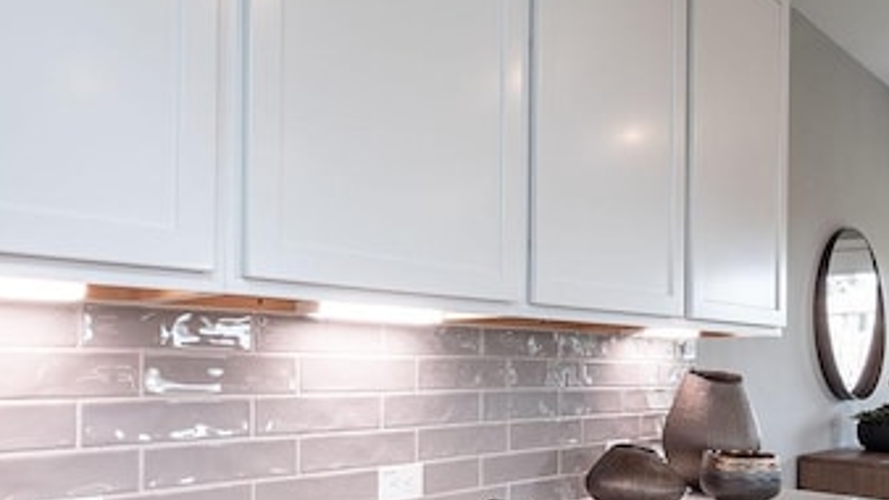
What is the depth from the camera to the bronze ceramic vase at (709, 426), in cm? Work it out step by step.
Edges: (699, 368), (699, 491)
Physical size across the view ≈ 33.9 cm
Size in the image = 491 - 368 = 123 px
Focal length ≈ 770 px
Distance = focal length * physical size / size in the image = 770 * 33.9 / 123 = 212.2 cm
